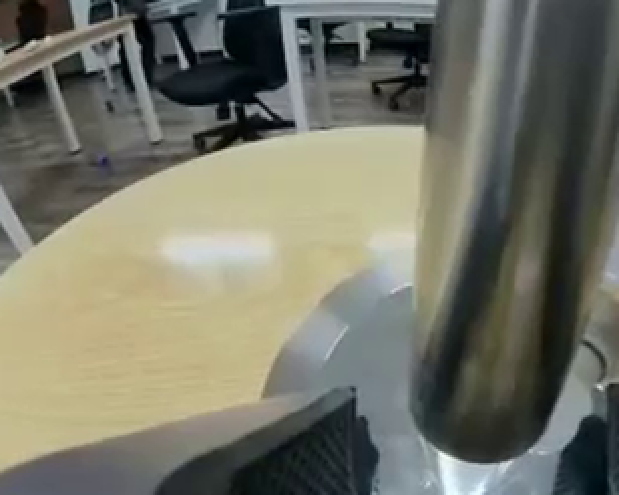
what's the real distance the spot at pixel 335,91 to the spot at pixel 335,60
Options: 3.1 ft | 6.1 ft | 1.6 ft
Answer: 3.1 ft
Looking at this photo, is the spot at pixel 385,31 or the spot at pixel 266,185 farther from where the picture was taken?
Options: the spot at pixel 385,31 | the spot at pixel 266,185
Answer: the spot at pixel 385,31
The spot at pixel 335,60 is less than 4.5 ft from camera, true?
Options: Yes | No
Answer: No
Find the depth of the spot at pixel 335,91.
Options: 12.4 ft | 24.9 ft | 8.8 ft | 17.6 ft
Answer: 8.8 ft
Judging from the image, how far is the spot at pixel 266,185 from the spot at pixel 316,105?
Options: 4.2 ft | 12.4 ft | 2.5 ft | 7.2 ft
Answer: 7.2 ft
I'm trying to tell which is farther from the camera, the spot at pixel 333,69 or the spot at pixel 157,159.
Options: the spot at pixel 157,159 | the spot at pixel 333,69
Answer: the spot at pixel 333,69
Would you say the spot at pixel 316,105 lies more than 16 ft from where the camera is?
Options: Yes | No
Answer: No
